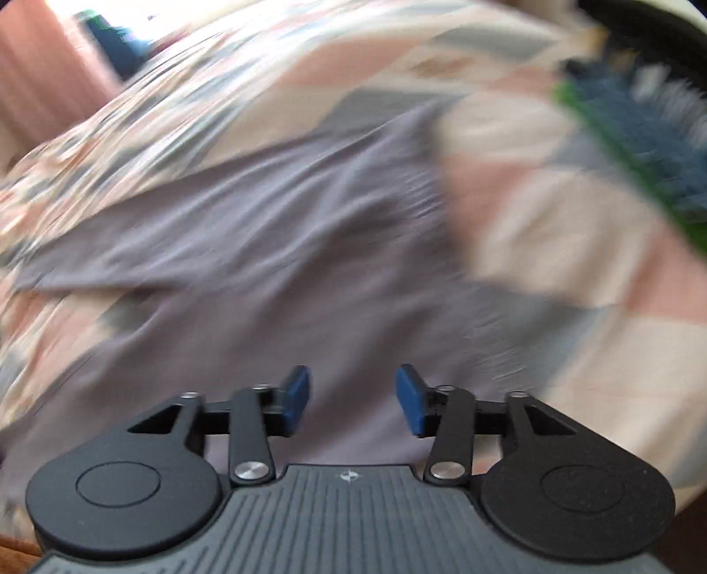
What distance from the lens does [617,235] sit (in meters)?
0.200

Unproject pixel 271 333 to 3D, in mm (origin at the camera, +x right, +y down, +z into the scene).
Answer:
(-54, 20, 218)

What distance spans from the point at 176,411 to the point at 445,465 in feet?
0.241

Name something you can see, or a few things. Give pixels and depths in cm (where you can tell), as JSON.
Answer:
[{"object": "pink curtain", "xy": [48, 74]}, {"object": "garment", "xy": [274, 247], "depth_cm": 24.5}]

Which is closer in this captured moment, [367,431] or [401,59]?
[367,431]

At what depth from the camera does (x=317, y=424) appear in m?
0.189

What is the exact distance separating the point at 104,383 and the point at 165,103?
0.602m

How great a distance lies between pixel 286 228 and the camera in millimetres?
250

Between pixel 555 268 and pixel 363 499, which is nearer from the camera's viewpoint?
pixel 363 499

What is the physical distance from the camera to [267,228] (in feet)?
0.845

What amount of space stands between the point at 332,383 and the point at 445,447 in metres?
0.138

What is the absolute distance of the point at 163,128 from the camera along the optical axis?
45.6 centimetres

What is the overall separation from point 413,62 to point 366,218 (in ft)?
0.897

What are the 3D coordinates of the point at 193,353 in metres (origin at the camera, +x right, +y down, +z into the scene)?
(-0.116, 0.037, 0.223)

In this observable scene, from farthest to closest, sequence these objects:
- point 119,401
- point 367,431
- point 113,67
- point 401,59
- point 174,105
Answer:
point 113,67 → point 174,105 → point 401,59 → point 119,401 → point 367,431

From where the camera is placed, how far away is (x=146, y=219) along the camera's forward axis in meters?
0.332

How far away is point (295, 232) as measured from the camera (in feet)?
0.803

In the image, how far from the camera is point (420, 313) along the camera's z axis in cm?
21.1
